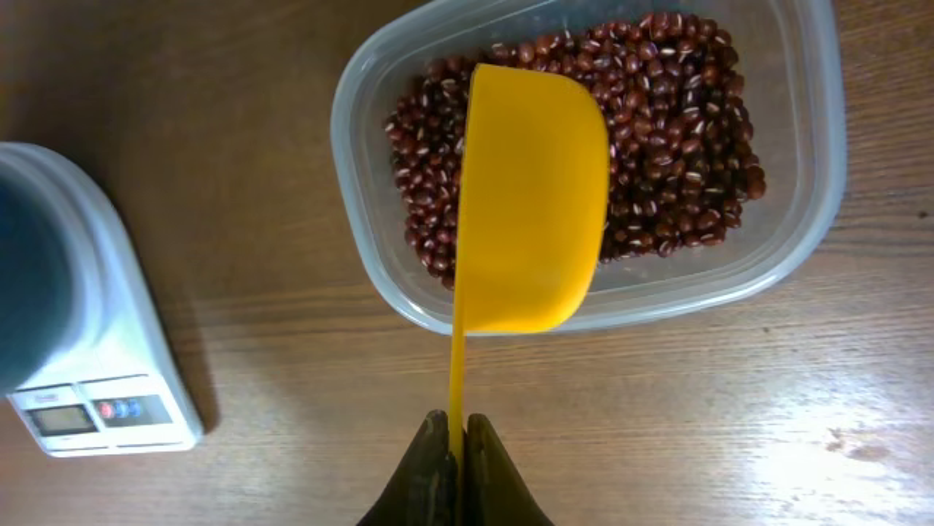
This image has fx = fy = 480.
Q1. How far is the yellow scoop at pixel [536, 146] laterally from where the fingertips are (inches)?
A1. right: 0.6 inches

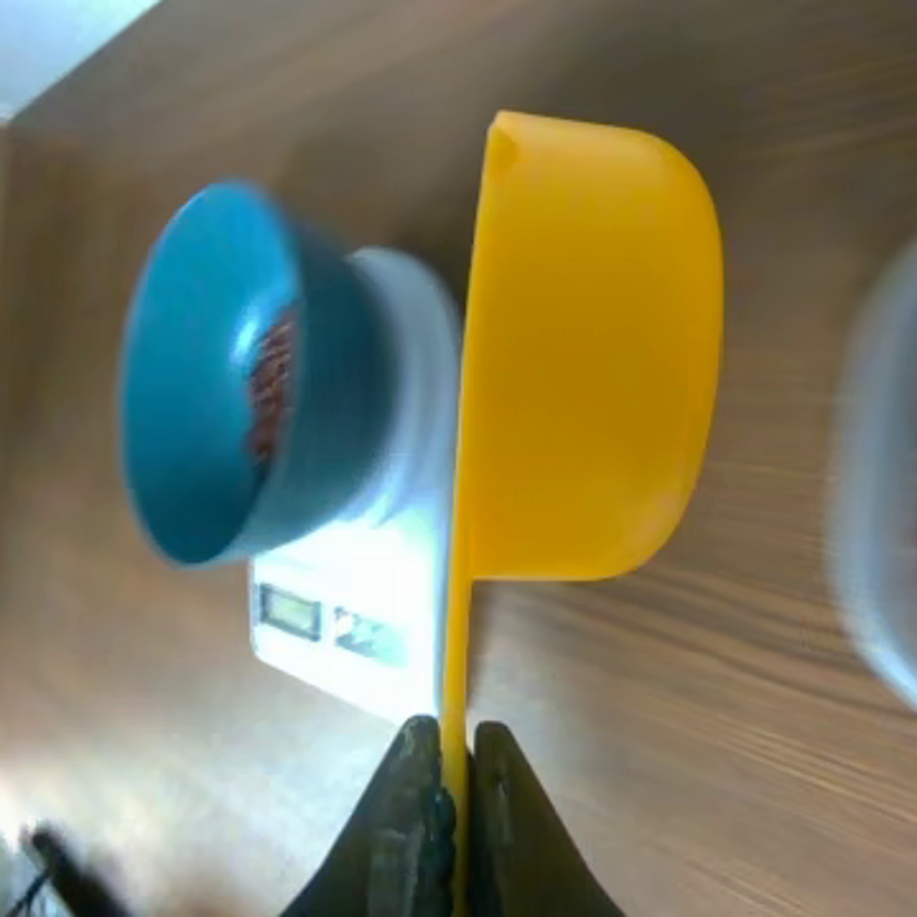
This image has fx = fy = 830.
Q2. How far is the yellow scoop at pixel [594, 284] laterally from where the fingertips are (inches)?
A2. right: 0.6 inches

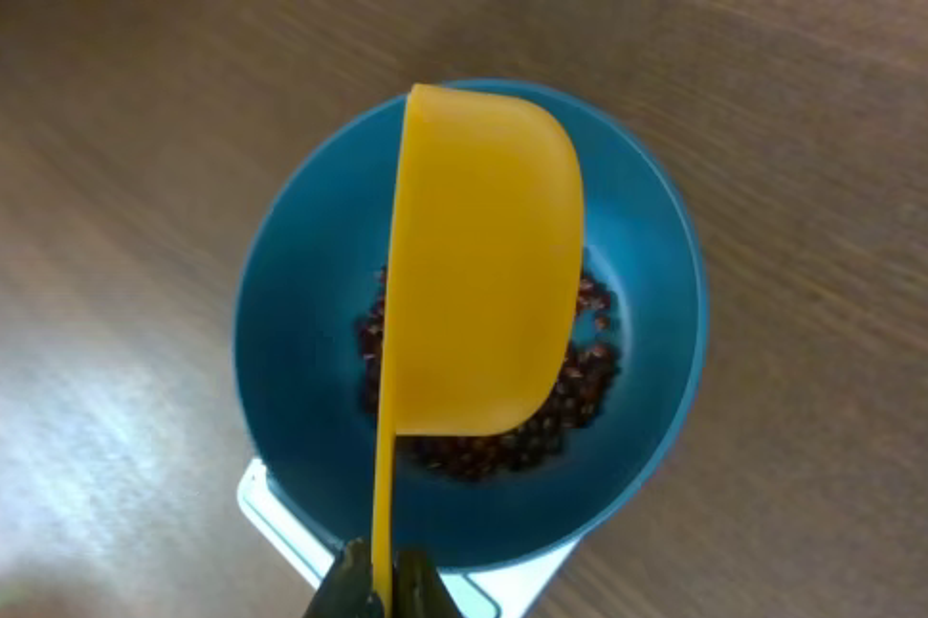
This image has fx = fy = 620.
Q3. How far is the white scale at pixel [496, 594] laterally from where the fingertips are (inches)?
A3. right: 1.8 inches

